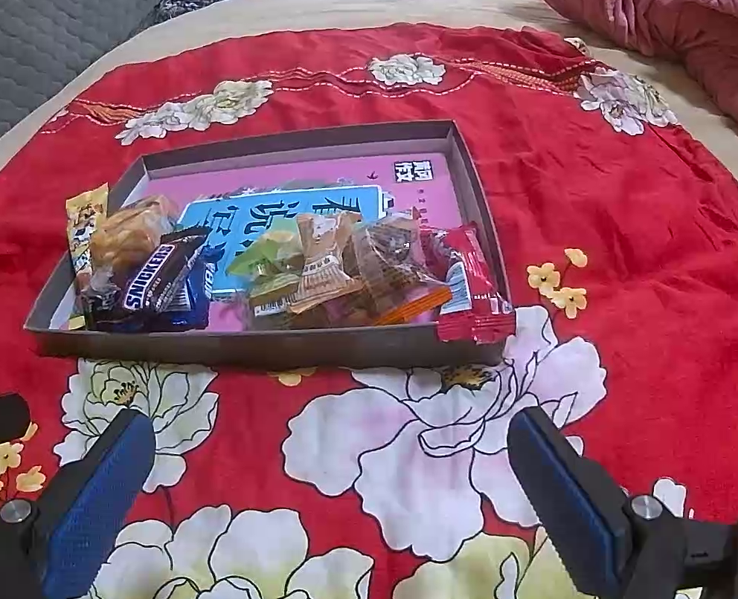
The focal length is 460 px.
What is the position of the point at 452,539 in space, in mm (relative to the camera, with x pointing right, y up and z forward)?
(37, -101, 172)

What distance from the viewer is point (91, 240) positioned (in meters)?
0.272

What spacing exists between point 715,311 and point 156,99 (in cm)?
68.0

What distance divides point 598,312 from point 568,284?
1.10 inches

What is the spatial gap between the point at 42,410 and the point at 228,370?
5.16 inches

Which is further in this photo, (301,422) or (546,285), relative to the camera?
(546,285)

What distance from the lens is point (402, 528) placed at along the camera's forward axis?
0.179 meters

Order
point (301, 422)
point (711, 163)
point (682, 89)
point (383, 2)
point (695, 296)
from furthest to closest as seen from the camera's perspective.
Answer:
point (383, 2) > point (682, 89) > point (711, 163) > point (695, 296) > point (301, 422)

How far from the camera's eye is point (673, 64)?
56.2cm

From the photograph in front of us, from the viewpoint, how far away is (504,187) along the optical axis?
34.1 centimetres

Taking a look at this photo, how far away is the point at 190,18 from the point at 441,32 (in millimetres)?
723

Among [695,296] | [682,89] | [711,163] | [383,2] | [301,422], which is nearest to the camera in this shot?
[301,422]

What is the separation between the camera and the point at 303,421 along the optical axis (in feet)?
0.738

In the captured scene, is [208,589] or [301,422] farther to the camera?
[301,422]

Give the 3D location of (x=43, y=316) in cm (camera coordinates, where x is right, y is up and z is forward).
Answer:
(-22.5, -1.4, 25.9)

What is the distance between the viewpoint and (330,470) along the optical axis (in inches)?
8.10

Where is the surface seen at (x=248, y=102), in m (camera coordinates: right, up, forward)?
(-0.137, 0.228, 0.483)

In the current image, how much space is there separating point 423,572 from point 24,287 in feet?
1.243

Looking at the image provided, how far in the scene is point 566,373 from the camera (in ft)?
0.719

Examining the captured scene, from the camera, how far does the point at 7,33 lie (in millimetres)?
580

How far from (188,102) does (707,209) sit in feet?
1.946

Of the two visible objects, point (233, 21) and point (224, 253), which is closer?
point (224, 253)

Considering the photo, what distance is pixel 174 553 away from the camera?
17.0 cm
